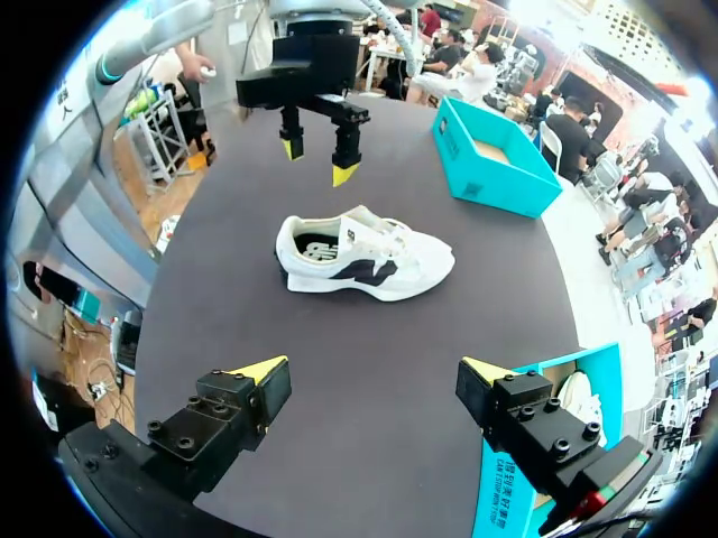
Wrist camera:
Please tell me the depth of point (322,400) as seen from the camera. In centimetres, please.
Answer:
30.5
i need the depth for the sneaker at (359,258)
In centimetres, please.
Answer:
31.9
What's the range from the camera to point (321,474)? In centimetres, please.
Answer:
25.0
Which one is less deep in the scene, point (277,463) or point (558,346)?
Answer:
point (277,463)
